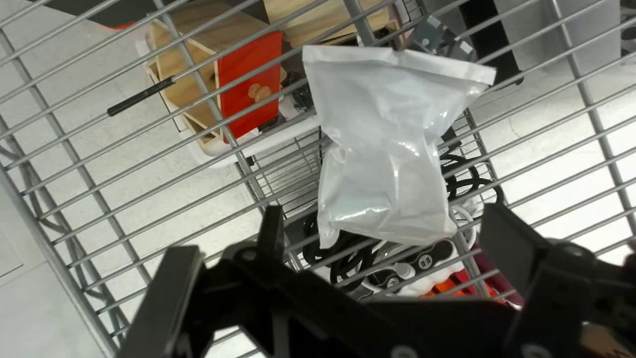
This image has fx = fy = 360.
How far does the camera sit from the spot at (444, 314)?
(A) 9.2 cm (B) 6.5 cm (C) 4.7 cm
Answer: (A)
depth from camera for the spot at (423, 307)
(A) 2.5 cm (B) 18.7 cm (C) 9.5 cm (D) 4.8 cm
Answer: (C)
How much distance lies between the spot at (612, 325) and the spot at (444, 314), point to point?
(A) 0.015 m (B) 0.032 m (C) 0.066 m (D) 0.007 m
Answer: (C)
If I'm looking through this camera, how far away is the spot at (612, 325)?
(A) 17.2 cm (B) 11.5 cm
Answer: (B)
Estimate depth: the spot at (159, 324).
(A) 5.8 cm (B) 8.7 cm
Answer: (B)
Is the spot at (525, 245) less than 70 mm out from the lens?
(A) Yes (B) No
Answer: (B)
